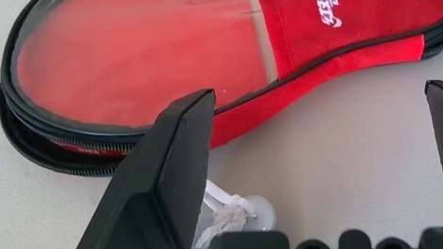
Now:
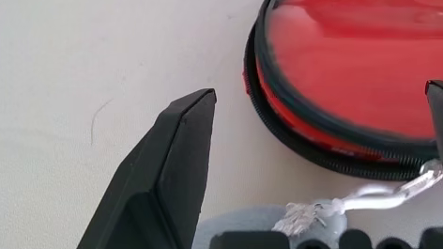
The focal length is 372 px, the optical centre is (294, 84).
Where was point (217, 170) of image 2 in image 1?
hidden
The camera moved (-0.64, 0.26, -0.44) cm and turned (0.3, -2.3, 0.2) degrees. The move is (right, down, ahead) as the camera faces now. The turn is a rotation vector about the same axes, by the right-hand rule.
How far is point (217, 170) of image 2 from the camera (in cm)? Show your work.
Match in image 1: hidden, so can't triangulate
Estimated depth ≈ 21.8 cm
